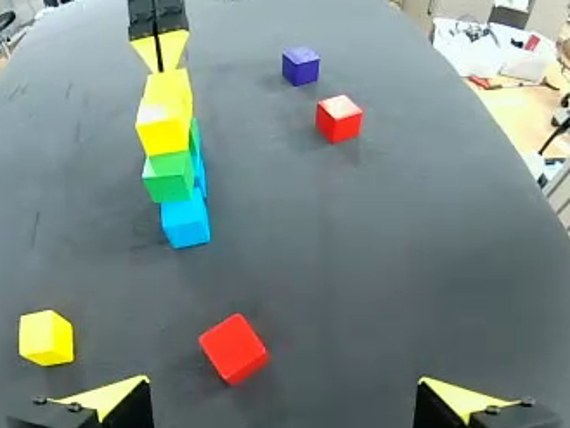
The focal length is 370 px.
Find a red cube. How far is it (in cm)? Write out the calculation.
Location: (233, 349)
Endpoints: (212, 364), (257, 334)
Span in the image = √((257 − 212)² + (364 − 334)²) = 54 px
Real span ≈ 3.2 cm
Depth = focal length × real span ÷ span in the image = 370 × 3.2 ÷ 54 = 21.9 cm
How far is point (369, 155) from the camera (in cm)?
31.9
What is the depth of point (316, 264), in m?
0.265
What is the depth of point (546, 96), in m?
1.672
